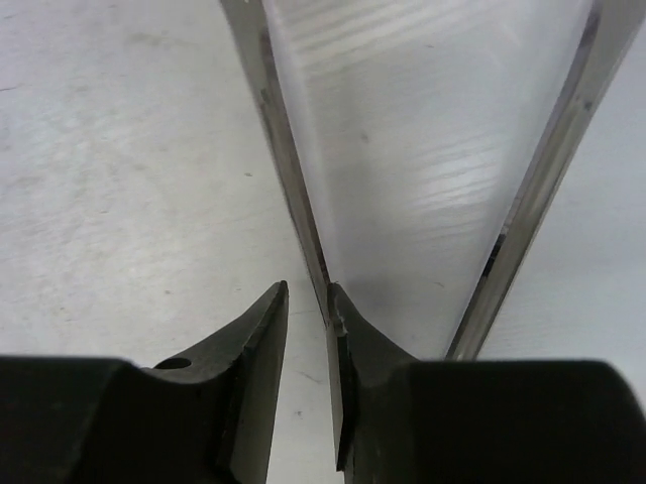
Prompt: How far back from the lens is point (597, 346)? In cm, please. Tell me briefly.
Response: About 16.1 cm.

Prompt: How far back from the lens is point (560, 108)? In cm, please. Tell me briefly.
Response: About 12.8 cm.

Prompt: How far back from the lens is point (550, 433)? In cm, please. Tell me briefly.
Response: About 3.0 cm.

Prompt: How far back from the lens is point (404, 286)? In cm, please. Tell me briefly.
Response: About 16.5 cm.

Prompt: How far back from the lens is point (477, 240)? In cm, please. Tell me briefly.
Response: About 15.1 cm.

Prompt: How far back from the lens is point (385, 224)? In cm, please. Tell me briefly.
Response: About 15.5 cm.

